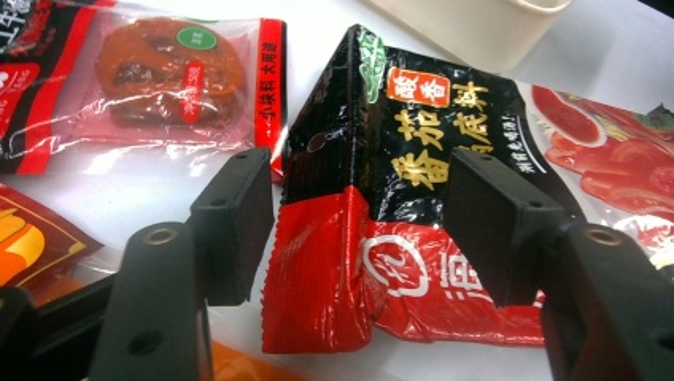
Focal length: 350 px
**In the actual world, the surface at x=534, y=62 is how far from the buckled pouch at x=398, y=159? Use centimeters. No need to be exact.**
18

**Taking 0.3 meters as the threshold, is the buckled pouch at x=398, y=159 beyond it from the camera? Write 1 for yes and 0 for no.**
0

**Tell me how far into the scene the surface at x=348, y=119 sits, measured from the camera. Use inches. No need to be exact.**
5

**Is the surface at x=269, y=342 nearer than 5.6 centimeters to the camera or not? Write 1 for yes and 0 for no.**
0

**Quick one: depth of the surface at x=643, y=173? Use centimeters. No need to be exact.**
15

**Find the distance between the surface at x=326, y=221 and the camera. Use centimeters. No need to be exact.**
12

